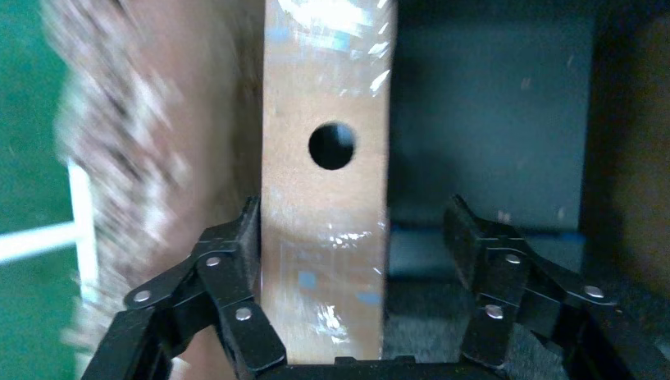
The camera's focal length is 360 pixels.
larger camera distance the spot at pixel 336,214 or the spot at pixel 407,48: The spot at pixel 407,48
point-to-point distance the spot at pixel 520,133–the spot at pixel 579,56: 7.1 cm
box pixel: 327,242
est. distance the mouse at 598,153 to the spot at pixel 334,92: No mouse in view
